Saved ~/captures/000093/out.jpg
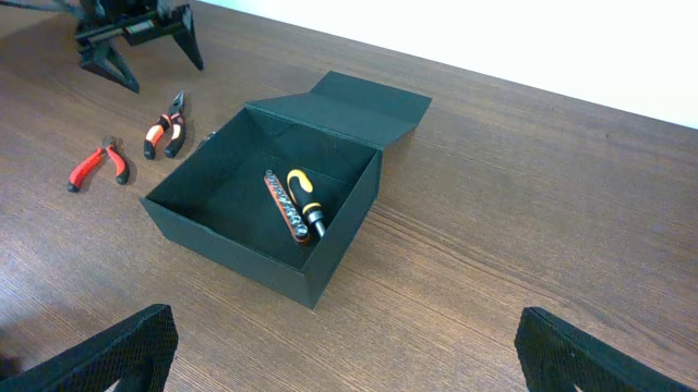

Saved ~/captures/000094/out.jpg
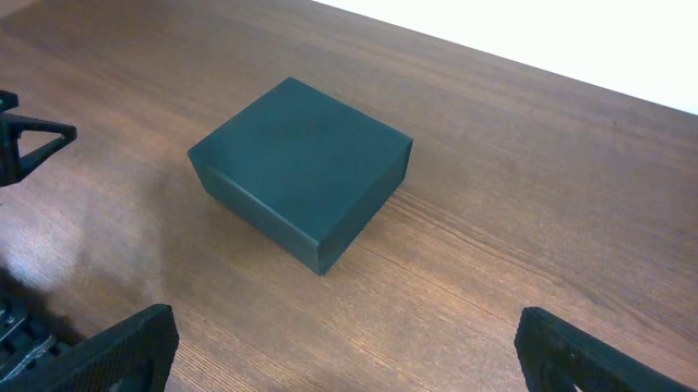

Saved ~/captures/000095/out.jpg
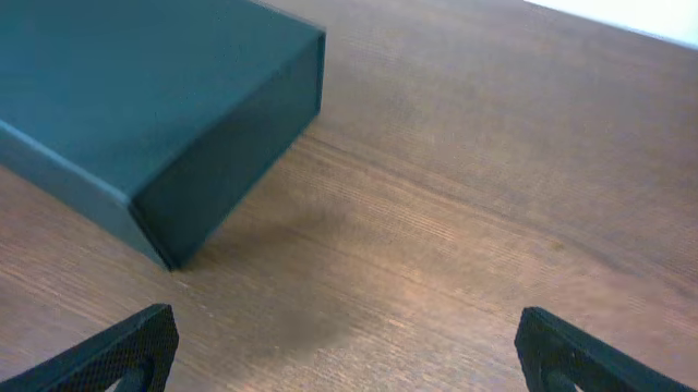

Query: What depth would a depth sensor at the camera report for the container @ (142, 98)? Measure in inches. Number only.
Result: 7.8
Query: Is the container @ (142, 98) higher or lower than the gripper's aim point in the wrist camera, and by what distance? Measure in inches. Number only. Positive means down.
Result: -1.5
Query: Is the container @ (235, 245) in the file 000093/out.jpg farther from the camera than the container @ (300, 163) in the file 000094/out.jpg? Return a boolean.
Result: false
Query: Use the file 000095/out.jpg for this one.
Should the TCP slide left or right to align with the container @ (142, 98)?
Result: left
